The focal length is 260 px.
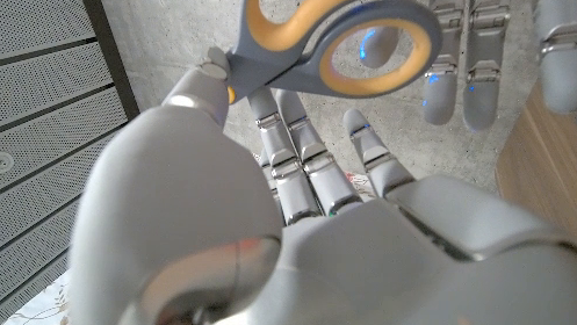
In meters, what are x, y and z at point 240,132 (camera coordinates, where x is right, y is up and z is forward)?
(-0.215, 0.122, 1.127)

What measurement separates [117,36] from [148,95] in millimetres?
284

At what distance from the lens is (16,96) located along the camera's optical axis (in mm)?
906

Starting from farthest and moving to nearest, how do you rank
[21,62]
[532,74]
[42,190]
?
[42,190], [21,62], [532,74]

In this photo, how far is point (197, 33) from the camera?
0.978 metres

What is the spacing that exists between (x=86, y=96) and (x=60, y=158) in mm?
284

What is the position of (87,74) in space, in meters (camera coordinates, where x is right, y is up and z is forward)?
(-0.946, 0.380, 1.124)

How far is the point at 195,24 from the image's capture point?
964mm

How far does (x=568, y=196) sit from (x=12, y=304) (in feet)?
5.855

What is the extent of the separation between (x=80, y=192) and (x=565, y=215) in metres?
1.637

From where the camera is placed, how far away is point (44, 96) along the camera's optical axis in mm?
987

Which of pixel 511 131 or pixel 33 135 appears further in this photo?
pixel 33 135

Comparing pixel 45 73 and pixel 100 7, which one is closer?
pixel 45 73

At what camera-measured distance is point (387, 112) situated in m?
0.814

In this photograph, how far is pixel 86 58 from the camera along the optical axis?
1106 mm

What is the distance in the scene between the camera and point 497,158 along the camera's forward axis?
759mm

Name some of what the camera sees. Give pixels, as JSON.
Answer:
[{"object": "orange-lined handles", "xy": [336, 26]}]

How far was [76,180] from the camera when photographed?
1165 mm
